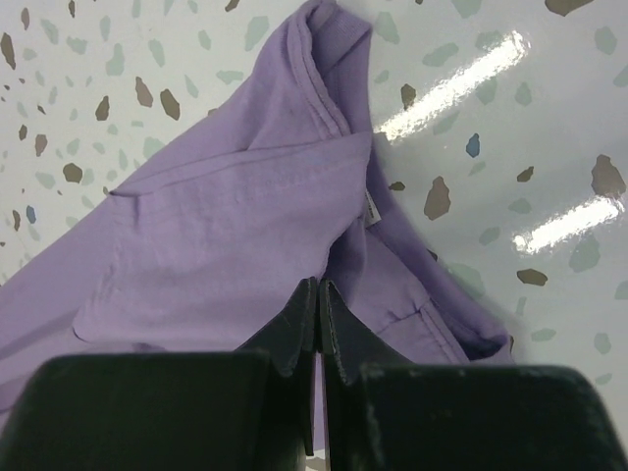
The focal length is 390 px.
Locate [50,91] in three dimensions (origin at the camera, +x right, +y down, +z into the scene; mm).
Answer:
(-202, -112, 284)

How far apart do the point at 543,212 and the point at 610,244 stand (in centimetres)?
3.3

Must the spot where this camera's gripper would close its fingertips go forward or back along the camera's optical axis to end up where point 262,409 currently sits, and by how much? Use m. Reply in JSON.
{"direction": "back", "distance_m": 0.115}

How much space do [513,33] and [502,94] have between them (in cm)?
2.6

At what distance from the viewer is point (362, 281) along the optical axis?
0.211m

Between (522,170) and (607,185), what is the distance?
36 mm

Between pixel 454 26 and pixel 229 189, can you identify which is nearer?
pixel 454 26

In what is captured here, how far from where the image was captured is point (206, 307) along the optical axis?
0.248m

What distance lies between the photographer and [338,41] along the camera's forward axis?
196 mm

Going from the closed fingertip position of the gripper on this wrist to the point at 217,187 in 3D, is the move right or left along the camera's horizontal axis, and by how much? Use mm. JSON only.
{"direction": "left", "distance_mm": 62}

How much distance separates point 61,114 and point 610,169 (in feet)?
1.149

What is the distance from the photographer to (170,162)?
24.9cm

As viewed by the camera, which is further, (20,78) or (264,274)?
(20,78)

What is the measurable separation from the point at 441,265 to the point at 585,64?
0.366 feet

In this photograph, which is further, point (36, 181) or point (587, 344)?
point (36, 181)

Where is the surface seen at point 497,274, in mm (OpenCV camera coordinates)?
(91, 17, 200)

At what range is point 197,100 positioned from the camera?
0.240 m

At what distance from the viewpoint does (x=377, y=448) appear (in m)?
0.030

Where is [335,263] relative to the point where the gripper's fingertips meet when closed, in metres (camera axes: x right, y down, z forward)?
(0.008, -0.006, 0.058)

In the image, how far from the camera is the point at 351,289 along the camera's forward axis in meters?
0.208

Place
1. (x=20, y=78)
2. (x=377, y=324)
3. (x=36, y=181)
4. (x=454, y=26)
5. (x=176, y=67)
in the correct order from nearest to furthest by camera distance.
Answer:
(x=454, y=26) < (x=377, y=324) < (x=176, y=67) < (x=20, y=78) < (x=36, y=181)

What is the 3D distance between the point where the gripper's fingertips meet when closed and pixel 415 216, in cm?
8.4

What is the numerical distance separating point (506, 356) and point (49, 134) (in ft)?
1.152

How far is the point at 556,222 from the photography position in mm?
184

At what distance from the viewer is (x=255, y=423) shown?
0.105 ft

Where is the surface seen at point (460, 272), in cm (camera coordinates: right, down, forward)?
(7.4, 1.6, 20.6)

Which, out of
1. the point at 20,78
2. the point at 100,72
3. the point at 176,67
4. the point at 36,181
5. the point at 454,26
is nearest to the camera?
the point at 454,26
